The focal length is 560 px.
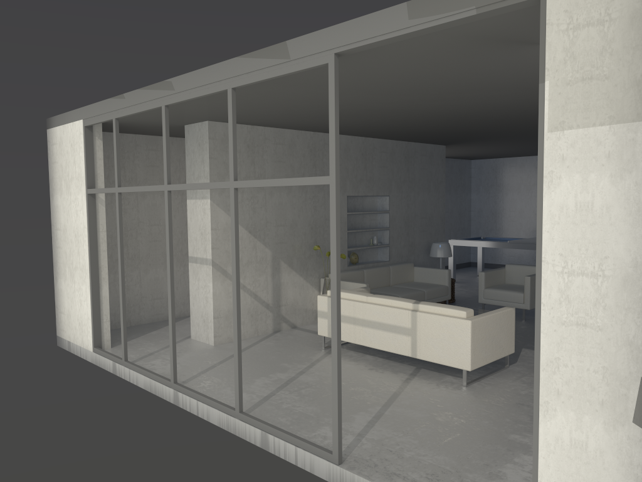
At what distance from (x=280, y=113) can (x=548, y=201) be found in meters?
3.73

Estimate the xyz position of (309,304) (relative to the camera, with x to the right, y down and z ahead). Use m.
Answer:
(-0.15, 0.83, 7.27)

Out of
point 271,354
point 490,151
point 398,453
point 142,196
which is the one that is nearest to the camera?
point 398,453

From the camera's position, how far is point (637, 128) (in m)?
2.11

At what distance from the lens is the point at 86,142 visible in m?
5.89

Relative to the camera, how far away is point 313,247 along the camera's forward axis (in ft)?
23.9

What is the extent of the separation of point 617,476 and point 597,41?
1.74 meters

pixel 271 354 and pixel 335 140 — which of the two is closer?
pixel 335 140

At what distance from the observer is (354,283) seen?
691cm

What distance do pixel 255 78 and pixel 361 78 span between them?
2.57ft

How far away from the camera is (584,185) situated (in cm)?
227

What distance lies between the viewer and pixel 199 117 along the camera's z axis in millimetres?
5797

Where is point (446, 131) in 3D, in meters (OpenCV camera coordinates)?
(1.65, -1.44, 7.31)

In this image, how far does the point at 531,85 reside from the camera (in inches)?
172

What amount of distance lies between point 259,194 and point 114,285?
7.44 feet

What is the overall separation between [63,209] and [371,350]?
3879 mm

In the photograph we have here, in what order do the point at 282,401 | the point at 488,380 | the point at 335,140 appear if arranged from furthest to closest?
the point at 488,380
the point at 282,401
the point at 335,140

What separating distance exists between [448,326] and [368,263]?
324 centimetres

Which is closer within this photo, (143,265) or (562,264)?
(562,264)

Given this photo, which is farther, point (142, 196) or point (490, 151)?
point (490, 151)

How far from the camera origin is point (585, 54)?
2.23 meters

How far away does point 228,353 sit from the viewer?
19.6 feet

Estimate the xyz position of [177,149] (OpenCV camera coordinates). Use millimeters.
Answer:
(-1971, -1264, 7650)
